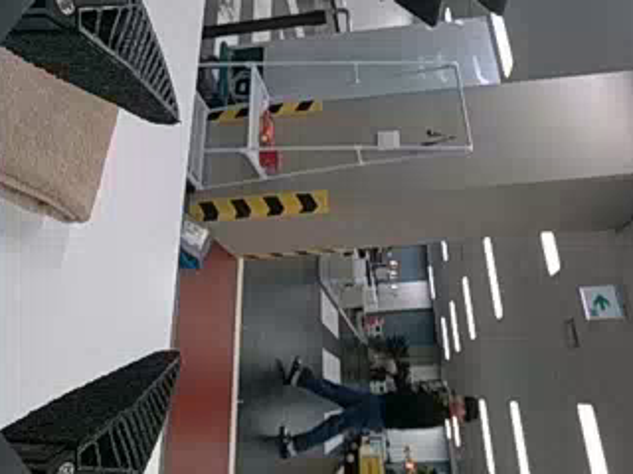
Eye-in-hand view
Q: Estimate the camera's range to the towel at <50, 133>. Report lengths in feet.
A: 1.3
Q: What is the distance between pixel <91, 305> and the towel at <50, 133>, measured point to point, in feet?
A: 0.6
Q: Along the optical axis, what's the offset from pixel <374, 180> to pixel <212, 307>, in feet?
A: 1.9
Q: hey which is further back, pixel <588, 131> or pixel <252, 370>
A: pixel <252, 370>
Q: Estimate depth: pixel <91, 305>. Report lengths in feet.
A: 1.5
Q: Distance from pixel <268, 283> to pixel <252, 370>, in feet?
A: 3.0
Q: Quick one: depth of pixel <268, 283>, in feet?
A: 13.9
Q: Q: distance between pixel <374, 180> and pixel <212, 307>, in feet?
A: 4.6
